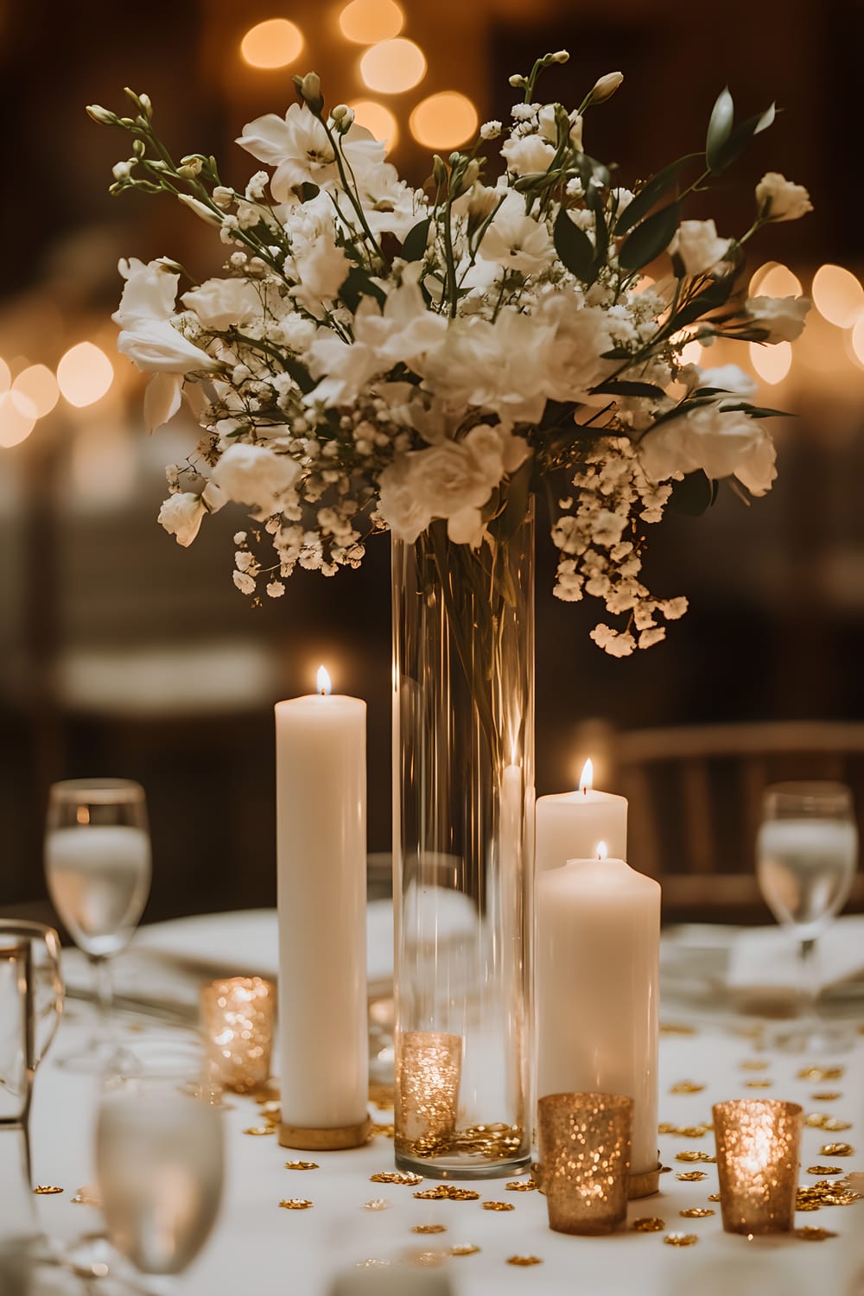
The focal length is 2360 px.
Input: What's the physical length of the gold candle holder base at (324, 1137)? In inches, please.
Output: I make the gold candle holder base at (324, 1137) about 2.1in.
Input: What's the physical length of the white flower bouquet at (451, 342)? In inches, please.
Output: I make the white flower bouquet at (451, 342) about 14.5in.
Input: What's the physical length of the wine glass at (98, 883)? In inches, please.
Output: I make the wine glass at (98, 883) about 7.8in.
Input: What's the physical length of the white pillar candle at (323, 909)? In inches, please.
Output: I make the white pillar candle at (323, 909) about 10.5in.
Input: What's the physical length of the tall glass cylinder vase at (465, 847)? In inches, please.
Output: I make the tall glass cylinder vase at (465, 847) about 14.7in.
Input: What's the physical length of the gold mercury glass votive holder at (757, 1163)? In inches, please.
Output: I make the gold mercury glass votive holder at (757, 1163) about 2.7in.
